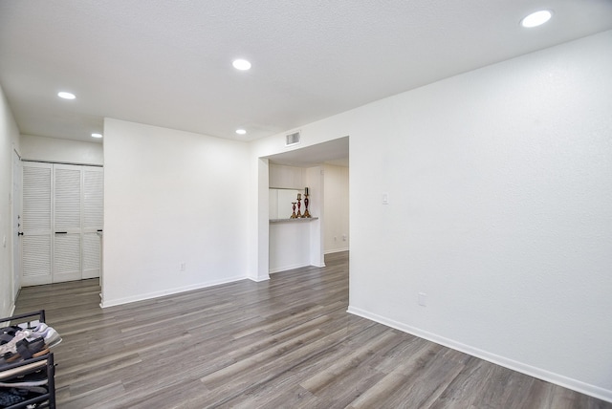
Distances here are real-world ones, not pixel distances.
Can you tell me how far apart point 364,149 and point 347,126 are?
44cm

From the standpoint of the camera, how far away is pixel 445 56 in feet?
7.59

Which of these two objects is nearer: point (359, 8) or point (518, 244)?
point (359, 8)

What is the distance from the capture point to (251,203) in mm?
5305

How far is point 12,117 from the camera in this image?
3688mm

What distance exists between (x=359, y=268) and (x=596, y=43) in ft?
9.29

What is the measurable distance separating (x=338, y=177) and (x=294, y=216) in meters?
2.53

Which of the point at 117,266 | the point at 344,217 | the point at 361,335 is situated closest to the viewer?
the point at 361,335

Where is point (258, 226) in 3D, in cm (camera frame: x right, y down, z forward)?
(-87, 41, 514)

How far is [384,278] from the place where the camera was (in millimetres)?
3213

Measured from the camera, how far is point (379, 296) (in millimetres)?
3271

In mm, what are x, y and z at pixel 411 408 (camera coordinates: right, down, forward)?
(713, 1377, 1883)

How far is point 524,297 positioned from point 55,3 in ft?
12.8

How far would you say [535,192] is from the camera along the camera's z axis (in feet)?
7.34

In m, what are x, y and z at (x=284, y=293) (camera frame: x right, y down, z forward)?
(-0.33, 1.39, 4.34)

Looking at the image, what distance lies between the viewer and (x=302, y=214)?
6438mm

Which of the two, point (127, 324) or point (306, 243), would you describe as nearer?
point (127, 324)

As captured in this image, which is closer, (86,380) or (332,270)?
(86,380)

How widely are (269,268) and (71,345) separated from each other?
333 centimetres

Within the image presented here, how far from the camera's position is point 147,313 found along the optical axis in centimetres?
355

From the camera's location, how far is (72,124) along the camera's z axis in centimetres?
418

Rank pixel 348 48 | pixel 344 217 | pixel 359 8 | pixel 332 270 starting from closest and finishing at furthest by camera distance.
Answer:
1. pixel 359 8
2. pixel 348 48
3. pixel 332 270
4. pixel 344 217

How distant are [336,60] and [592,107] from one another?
193 centimetres
